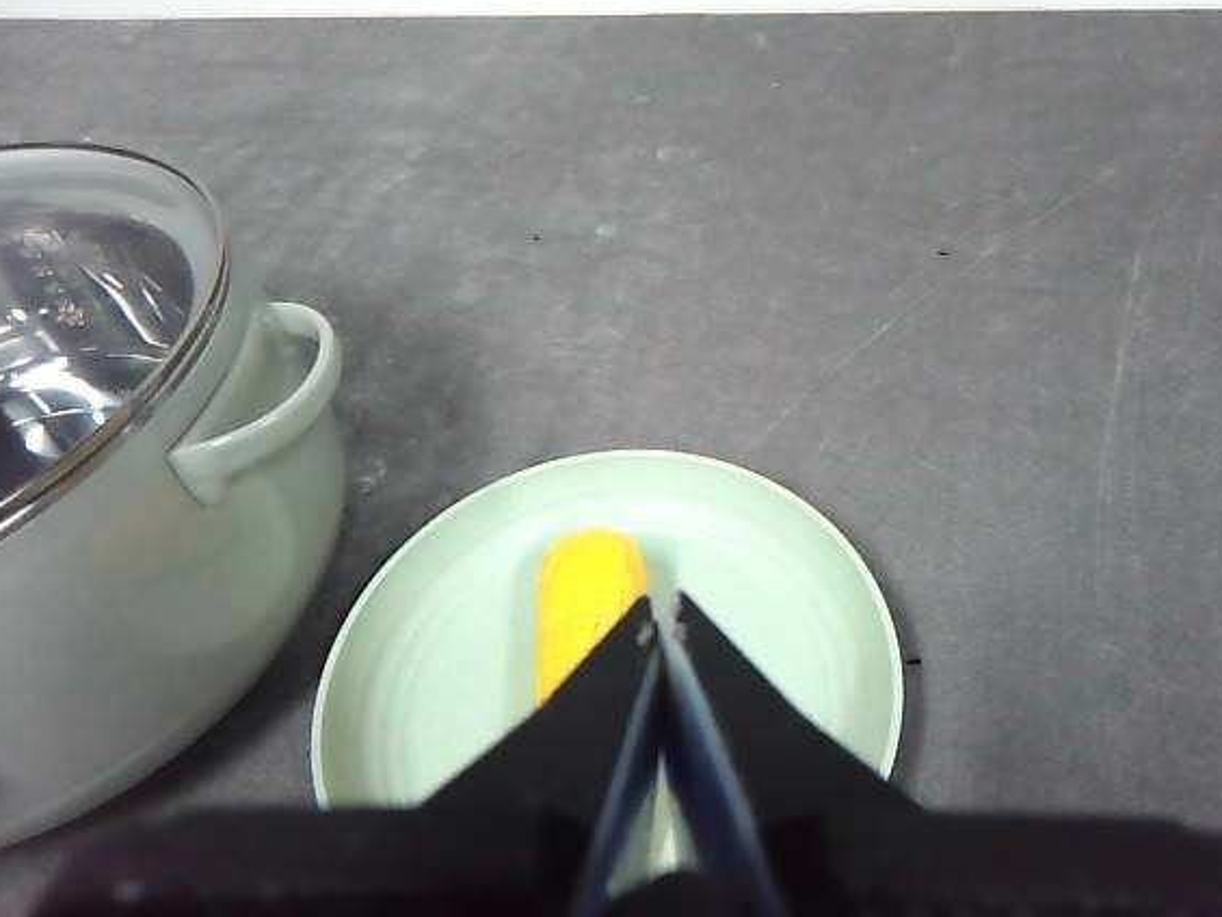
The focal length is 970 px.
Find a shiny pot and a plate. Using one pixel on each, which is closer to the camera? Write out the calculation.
Shiny pot: at (150, 461), depth ~ 28.3 cm
Plate: at (427, 671), depth ~ 36.3 cm
Depths: 28.3 < 36.3
Closer to the camera: shiny pot
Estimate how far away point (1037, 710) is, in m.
0.33
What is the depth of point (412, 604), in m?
0.37
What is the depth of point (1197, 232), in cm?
49.9
